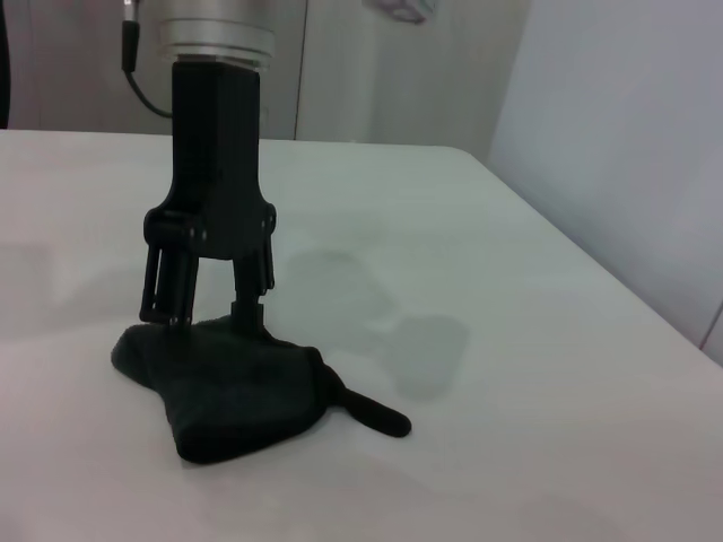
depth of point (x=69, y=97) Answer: 69.4 inches
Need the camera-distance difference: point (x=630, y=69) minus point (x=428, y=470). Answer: 10.3 inches
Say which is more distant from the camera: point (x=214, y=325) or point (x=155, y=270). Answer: point (x=214, y=325)
